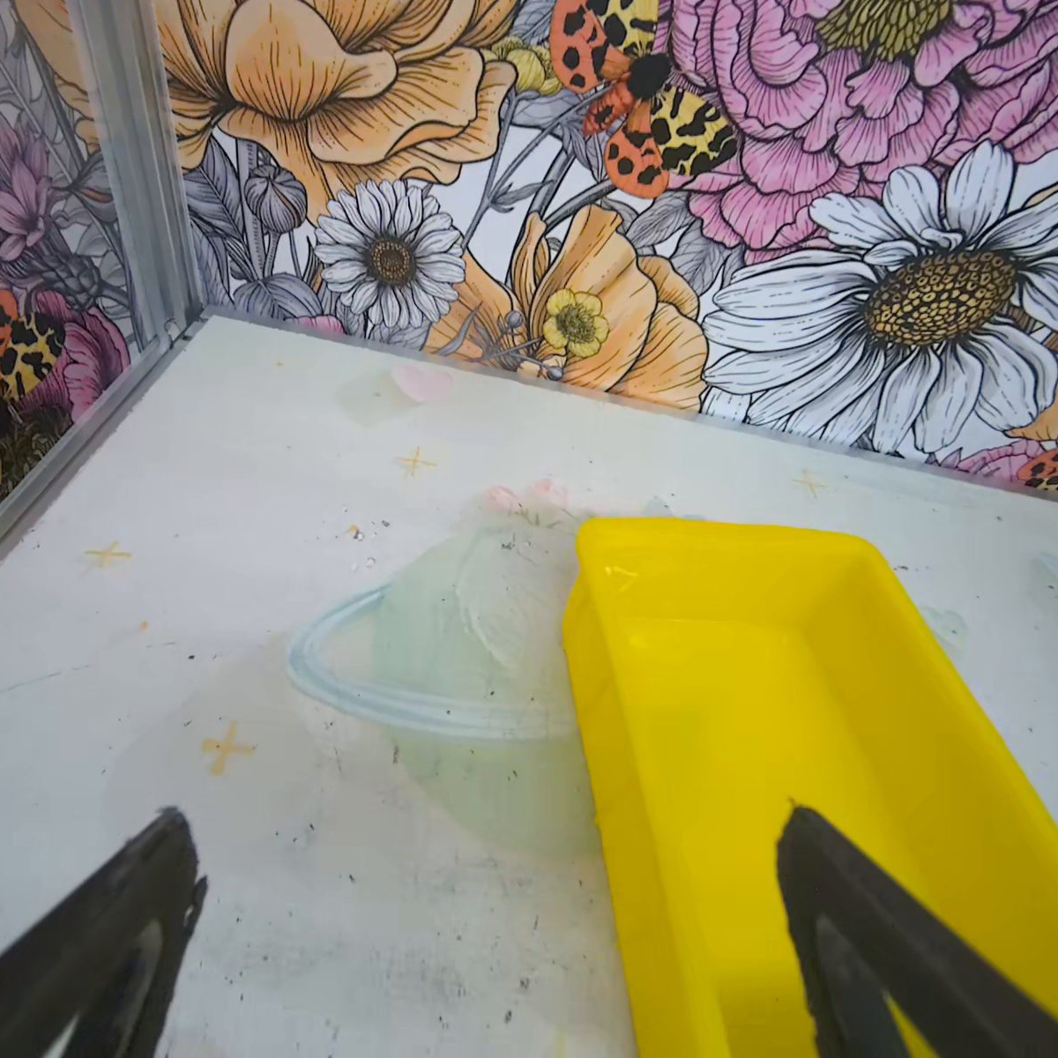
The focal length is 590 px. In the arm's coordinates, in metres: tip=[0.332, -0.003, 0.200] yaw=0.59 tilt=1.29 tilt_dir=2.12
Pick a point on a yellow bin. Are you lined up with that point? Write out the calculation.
Yellow bin: pixel (767, 685)
Going straight down, the gripper lands at: (406, 1052)
Offset right in the picture ~ 0.203 m
Offset up in the picture ~ 0.160 m
Picture right, in the arm's axes = (cos(yaw), sin(yaw)) = (cos(0.59), sin(0.59)) = (0.831, 0.556)
Picture up, in the arm's axes = (-sin(yaw), cos(yaw)) = (-0.556, 0.831)
Move = offset right * picture right + offset up * picture up = 0.203 * (0.831, 0.556) + 0.160 * (-0.556, 0.831) = (0.080, 0.246) m
Target = tip + move = (0.332, -0.003) + (0.080, 0.246) = (0.412, 0.243) m
Length of the move = sqrt(0.080**2 + 0.246**2) = 0.259 m
Lined up (within 0.02 m)? 0.259 >= 0.02, so no
